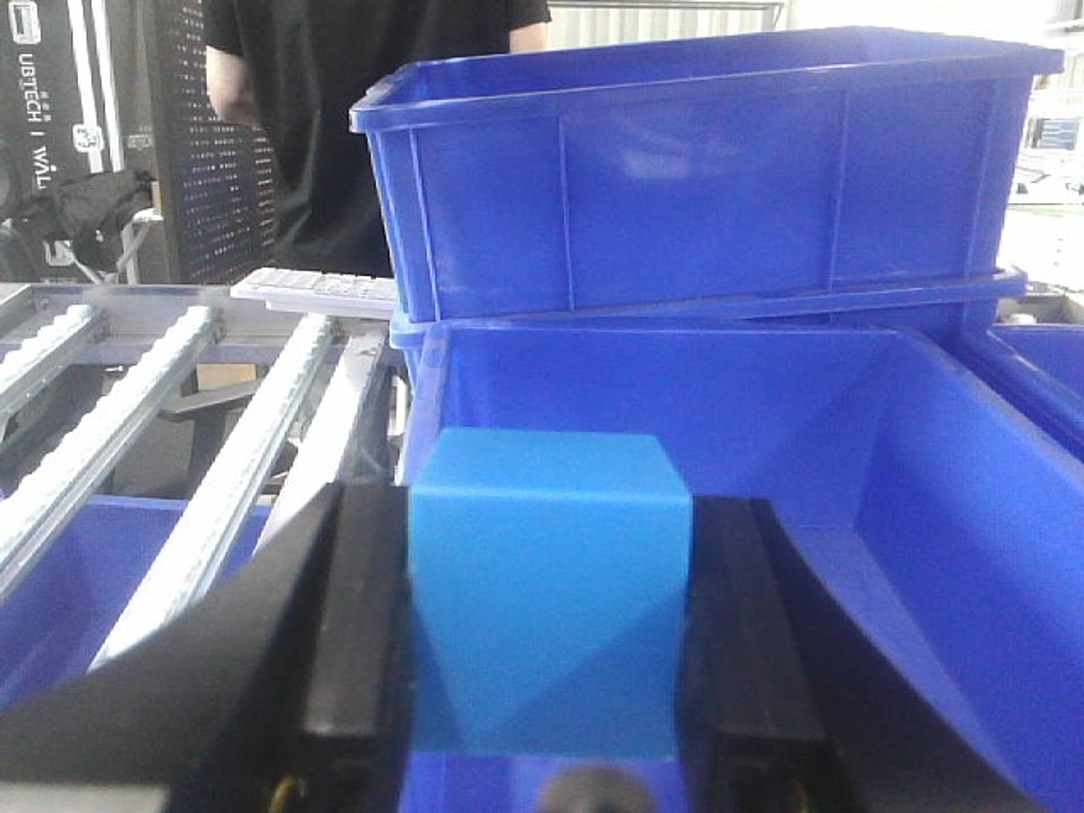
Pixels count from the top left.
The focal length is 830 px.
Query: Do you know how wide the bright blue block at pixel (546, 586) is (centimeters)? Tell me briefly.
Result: That'd be about 3.4 centimeters.
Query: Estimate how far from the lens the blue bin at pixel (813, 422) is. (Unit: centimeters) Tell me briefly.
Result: Around 62.2 centimeters.
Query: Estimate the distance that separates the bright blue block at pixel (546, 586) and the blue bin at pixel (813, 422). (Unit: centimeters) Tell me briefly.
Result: Best guess: 56.2 centimeters.
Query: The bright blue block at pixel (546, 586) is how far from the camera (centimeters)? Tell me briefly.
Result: Around 10.4 centimeters.
